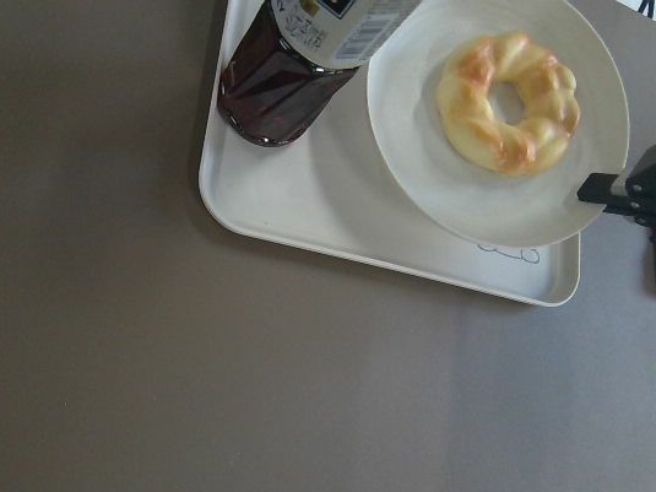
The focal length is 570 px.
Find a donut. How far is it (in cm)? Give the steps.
Pixel: (529, 146)
Endpoints: (498, 35), (517, 174)
Size in the image = sqrt((517 - 498)^2 + (174 - 35)^2) = 140 px
Actual size: about 9.9 cm
Depth = focal length * actual size / size in the image = 570 * 9.9 / 140 = 40.3 cm
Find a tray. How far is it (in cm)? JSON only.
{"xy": [321, 195], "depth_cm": 39.0}
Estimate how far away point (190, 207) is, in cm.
35.7
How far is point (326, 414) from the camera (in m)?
0.36
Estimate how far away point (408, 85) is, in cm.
39.7
